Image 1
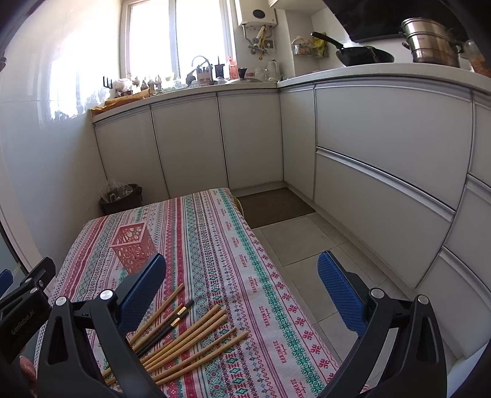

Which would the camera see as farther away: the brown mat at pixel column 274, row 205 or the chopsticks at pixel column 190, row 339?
The brown mat sits farther back.
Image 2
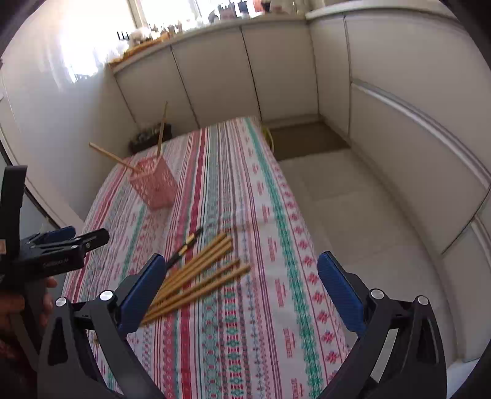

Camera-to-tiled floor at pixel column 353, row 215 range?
Looks like 631 mm.
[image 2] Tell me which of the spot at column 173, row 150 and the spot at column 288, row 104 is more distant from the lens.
The spot at column 288, row 104 is further away.
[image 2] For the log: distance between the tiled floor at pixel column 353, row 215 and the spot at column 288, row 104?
Best guess: 815 mm.
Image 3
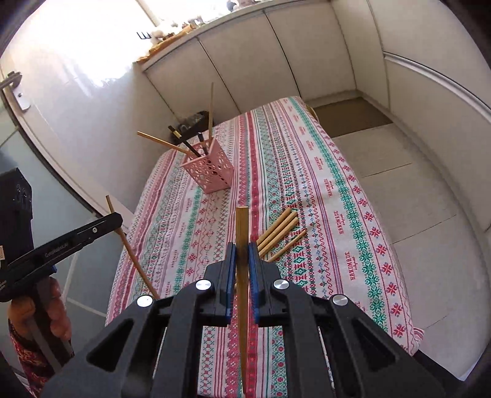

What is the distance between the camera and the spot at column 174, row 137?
It's roughly 1027 mm from the lens.
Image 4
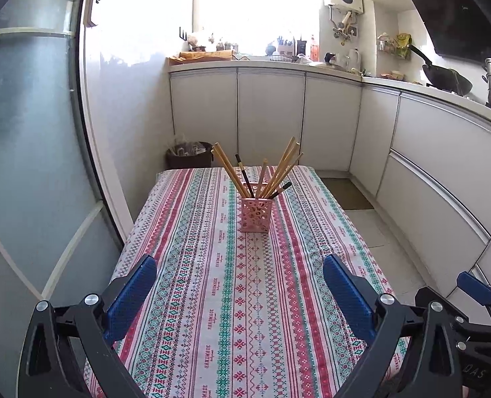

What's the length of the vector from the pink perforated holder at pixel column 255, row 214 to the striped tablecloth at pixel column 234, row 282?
They're about 163 mm apart.
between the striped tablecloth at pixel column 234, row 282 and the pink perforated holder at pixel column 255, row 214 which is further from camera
The more distant is the pink perforated holder.
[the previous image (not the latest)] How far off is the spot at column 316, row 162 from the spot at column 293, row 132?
Estimated: 141 mm.
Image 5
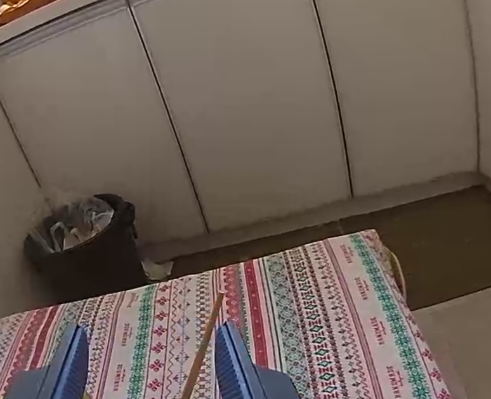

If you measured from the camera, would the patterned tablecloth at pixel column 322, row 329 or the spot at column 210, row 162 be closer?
The patterned tablecloth at pixel column 322, row 329 is the nearer one.
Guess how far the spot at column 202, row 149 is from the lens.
Estimated at 1051 mm.
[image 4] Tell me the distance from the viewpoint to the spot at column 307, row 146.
Estimated at 1267 mm.
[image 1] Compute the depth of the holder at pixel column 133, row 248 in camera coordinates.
317 mm.
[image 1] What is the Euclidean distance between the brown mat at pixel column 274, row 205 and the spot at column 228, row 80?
About 1123 mm.
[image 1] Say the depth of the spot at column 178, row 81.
The camera is 1362 mm from the spot at column 178, row 81.
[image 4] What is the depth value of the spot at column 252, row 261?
Its depth is about 417 mm.
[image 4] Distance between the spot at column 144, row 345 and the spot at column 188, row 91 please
Just about 1204 mm.
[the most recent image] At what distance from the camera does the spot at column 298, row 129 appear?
Roughly 1046 mm from the viewpoint.
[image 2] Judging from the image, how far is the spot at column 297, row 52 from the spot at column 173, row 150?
Best guess: 923 mm.
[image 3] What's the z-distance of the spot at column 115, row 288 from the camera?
The depth is 362 mm.
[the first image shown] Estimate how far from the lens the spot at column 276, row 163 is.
I'd estimate 1282 mm.
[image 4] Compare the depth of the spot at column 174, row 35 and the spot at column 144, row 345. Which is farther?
Looks like the spot at column 174, row 35.
